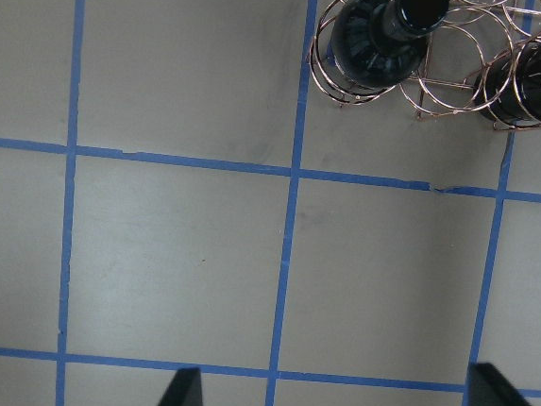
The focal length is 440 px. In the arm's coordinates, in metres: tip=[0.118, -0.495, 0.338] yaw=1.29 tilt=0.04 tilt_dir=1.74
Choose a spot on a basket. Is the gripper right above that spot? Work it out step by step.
Basket: pixel (448, 81)
Spot straight below the gripper: (299, 243)
Offset right in the picture ≈ 0.165 m
Offset up in the picture ≈ 0.178 m
Picture right, in the arm's axes = (cos(yaw), sin(yaw)) = (cos(1.29), sin(1.29)) = (0.277, 0.961)
Picture up, in the arm's axes = (-sin(yaw), cos(yaw)) = (-0.961, 0.277)
Move = offset right · picture right + offset up · picture up = 0.165 · (0.277, 0.961) + 0.178 · (-0.961, 0.277) = (-0.125, 0.208) m
Goal = tip + move = (0.118, -0.495) + (-0.125, 0.208) = (-0.007, -0.287) m
Length of the move = √((-0.125)² + 0.208²) = 0.243 m
Lined up (within 0.02 m)? 0.243 ≥ 0.02, so no
